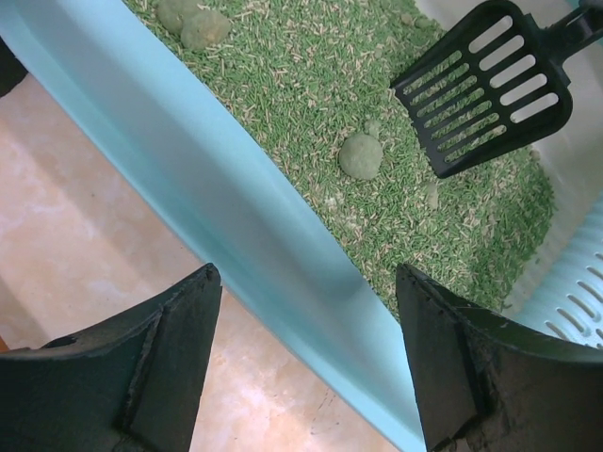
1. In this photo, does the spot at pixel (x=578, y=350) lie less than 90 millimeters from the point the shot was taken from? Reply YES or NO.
YES
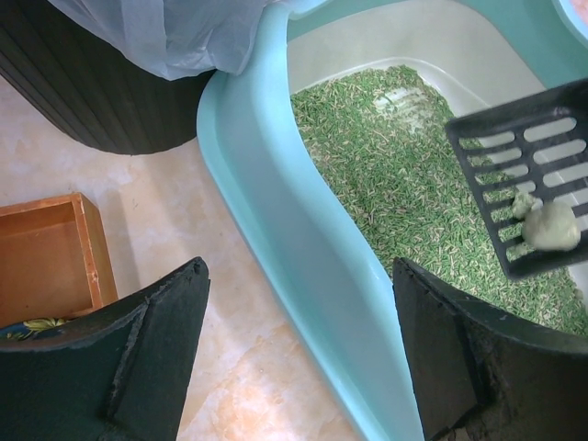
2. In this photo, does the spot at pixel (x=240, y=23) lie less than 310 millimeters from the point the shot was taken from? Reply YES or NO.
YES
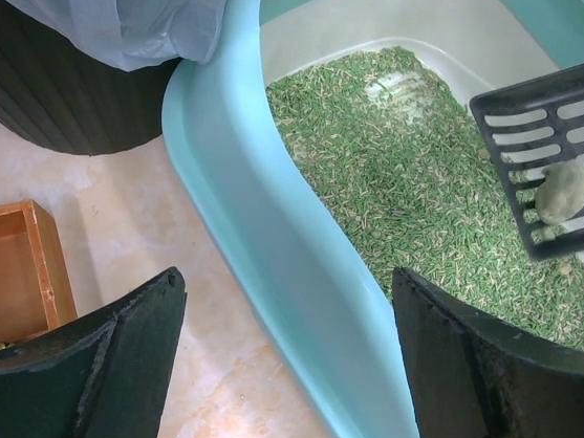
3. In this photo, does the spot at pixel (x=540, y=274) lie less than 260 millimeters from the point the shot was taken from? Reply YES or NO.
NO
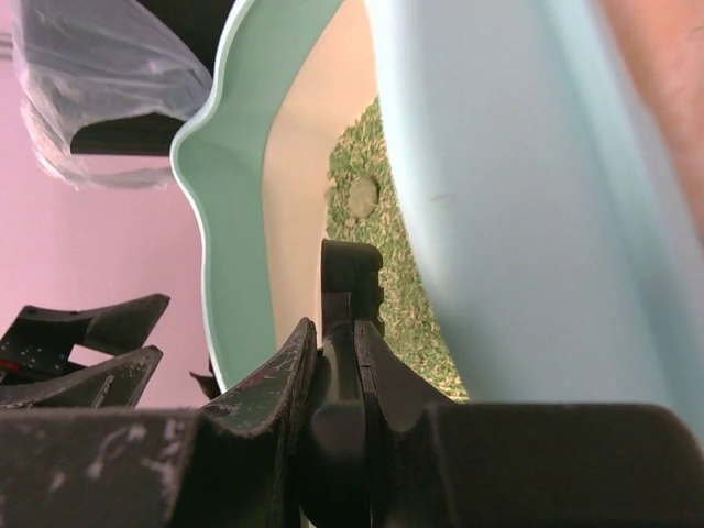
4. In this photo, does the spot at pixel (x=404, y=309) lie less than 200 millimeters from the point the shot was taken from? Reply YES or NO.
NO
